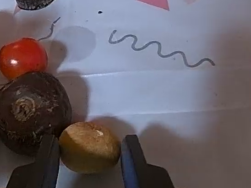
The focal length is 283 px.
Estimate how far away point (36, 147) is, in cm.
13.0
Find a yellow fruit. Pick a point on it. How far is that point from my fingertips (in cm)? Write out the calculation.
Where the fingertips would meet: at (91, 144), depth ≈ 12.9 cm
Yellow fruit: at (90, 147), depth ≈ 12.0 cm
Ahead = object depth - fingertip depth = 12.0 - 12.9 = -0.9 cm
Right of the fingertips ≈ -0.1 cm
Down from the fingertips ≈ -0.2 cm
Straight-line distance = sqrt(ahead^2 + right^2 + down^2) = sqrt((-0.9)^2 + (-0.1)^2 + (-0.2)^2) = 0.9 cm
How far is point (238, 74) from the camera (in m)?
0.150
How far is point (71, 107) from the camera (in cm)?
14.2
